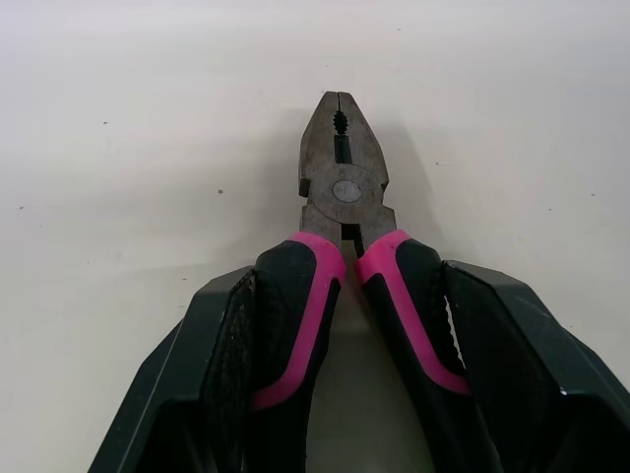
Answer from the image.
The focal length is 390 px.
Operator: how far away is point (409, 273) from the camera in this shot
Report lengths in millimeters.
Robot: 94 millimeters
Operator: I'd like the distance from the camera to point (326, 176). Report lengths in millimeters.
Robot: 106 millimeters
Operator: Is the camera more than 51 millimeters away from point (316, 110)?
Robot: yes
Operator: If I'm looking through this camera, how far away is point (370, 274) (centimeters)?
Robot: 9.7 centimeters
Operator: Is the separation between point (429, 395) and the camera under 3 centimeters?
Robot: no
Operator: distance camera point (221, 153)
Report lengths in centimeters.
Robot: 13.6 centimeters
